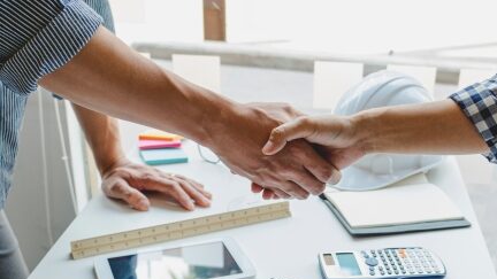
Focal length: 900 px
Q1. For this image, determine the depth of the white tablet. [metres]
A1. 1.14 m

Q2. In terms of distance to the camera, which is greater: the calculator at pixel (381, 268) or the white hard hat?
A2. the white hard hat

Q3. Where along the depth axis is the wooden ruler, counting from the camera? [metres]
A3. 1.23 m

Q4. Estimate the camera's range to the open notebook at pixel (396, 208). [metres]
A4. 1.29 m

